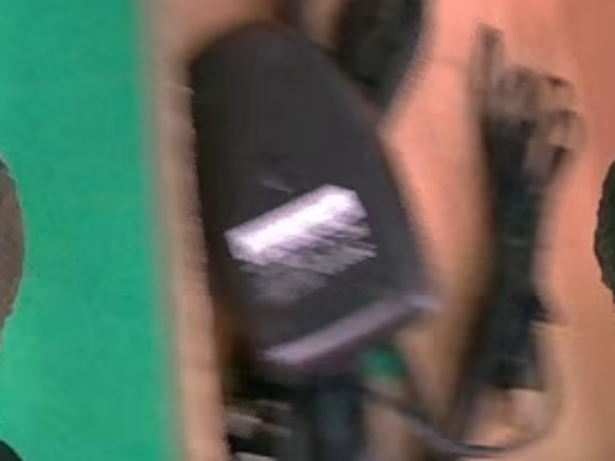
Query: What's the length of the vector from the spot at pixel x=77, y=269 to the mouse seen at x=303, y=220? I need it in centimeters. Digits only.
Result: 7.3
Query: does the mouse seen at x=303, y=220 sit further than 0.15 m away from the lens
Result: Yes
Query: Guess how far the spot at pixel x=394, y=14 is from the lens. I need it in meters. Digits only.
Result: 0.349
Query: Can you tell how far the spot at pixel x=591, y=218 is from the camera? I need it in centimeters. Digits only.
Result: 38.0
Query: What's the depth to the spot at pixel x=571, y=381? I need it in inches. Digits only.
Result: 14.1
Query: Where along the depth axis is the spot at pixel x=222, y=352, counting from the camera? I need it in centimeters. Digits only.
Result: 27.1
